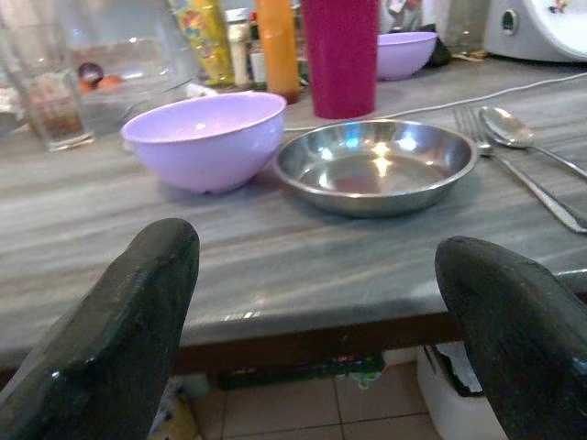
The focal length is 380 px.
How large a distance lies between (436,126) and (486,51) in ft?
1.755

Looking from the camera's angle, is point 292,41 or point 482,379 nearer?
point 482,379

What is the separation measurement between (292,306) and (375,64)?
1.230 feet

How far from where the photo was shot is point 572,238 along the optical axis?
231 mm

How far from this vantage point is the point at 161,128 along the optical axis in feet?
1.200

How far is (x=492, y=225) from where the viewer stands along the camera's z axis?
25.1 cm

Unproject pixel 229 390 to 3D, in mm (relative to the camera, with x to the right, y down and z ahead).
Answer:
(-175, 439, 962)

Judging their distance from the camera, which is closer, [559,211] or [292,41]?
[559,211]

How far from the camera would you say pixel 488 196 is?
28.2cm

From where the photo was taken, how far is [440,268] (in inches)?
3.94

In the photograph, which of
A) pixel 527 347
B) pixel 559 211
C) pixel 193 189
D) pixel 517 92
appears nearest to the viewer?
pixel 527 347

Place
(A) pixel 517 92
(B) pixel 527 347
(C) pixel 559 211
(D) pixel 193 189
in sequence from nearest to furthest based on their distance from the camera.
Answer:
(B) pixel 527 347 → (C) pixel 559 211 → (D) pixel 193 189 → (A) pixel 517 92

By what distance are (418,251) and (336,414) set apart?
0.784 metres

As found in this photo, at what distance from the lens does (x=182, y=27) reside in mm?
695

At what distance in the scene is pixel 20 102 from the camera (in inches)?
19.29

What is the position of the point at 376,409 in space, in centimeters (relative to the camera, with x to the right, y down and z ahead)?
(18.9, 44.9, 88.3)

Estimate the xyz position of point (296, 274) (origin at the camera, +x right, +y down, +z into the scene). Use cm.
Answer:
(0.0, 3.3, 23.2)

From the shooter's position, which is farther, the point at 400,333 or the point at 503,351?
the point at 400,333

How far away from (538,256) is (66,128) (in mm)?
576

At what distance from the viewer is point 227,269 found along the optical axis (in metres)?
0.244

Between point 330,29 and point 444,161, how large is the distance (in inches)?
8.99

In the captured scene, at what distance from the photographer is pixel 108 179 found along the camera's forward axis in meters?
0.398

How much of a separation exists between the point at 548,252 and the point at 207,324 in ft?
0.676
